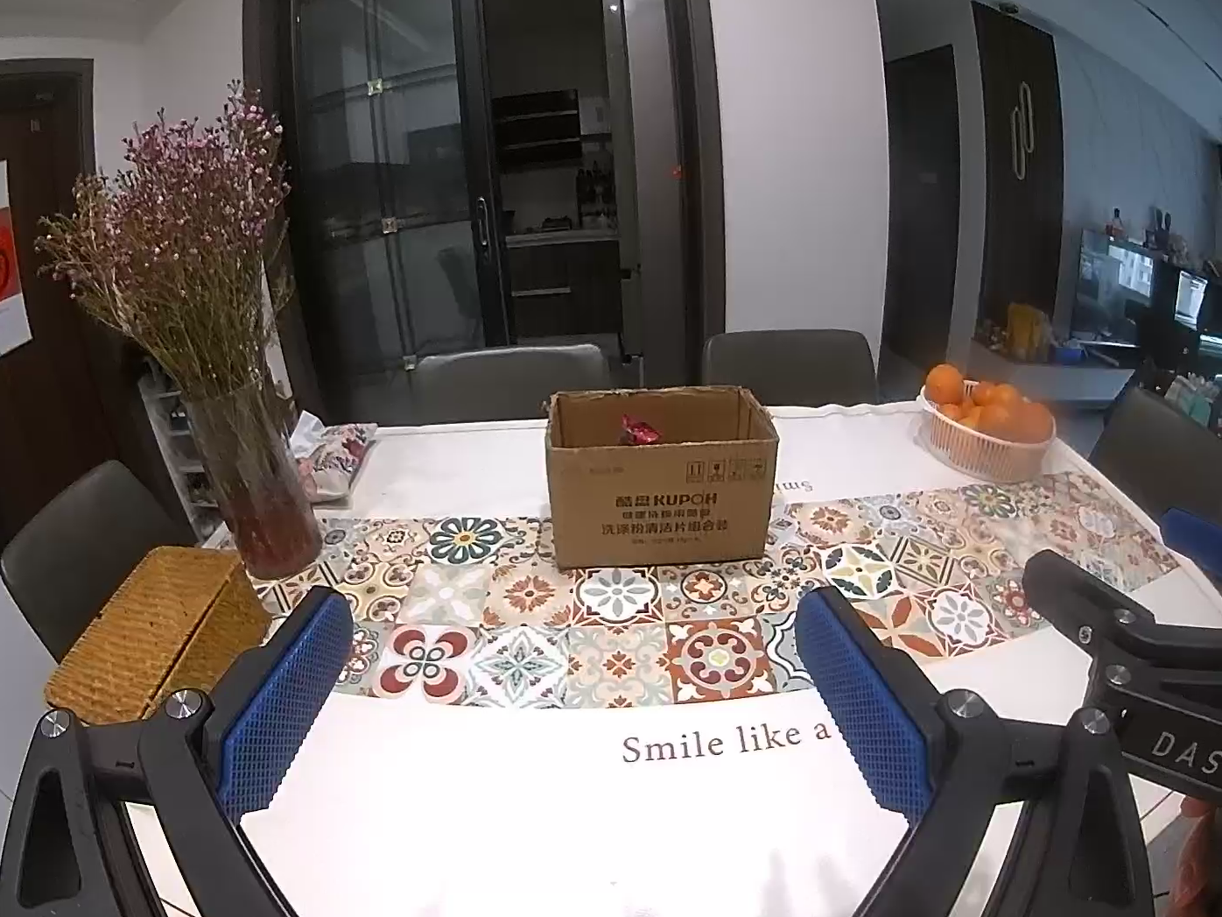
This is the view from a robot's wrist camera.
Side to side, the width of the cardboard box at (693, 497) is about 230 mm.
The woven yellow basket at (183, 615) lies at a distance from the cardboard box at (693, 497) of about 532 mm.
